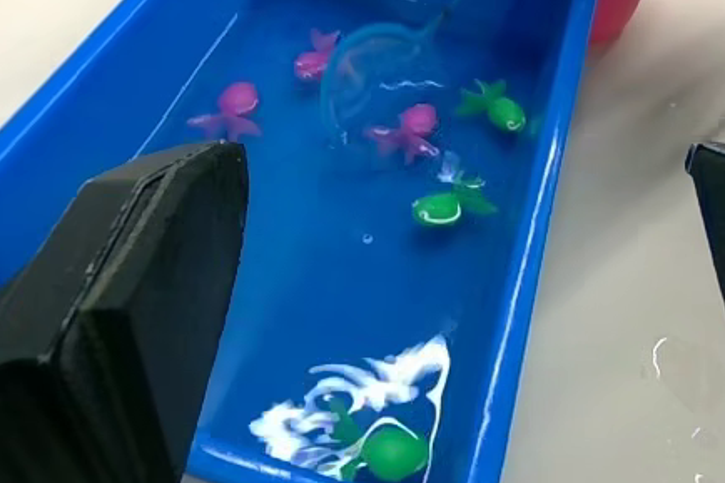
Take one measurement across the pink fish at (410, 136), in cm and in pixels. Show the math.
Real span ≈ 3.0 cm
Edge pixels: (383, 151), (436, 123)
Span in the image = √((436 - 383)² + (151 - 123)²) = 60 px
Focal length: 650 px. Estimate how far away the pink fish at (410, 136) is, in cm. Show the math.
Depth = focal length × real span / span in the image = 650 × 3.0 / 60 = 32.5 cm
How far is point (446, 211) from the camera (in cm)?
29.3
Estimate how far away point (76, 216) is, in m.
0.066
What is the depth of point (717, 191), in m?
0.093
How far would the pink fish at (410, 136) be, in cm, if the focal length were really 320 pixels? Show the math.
Depth = focal length × real span / span in the image = 320 × 3.0 / 60 = 16.0 cm
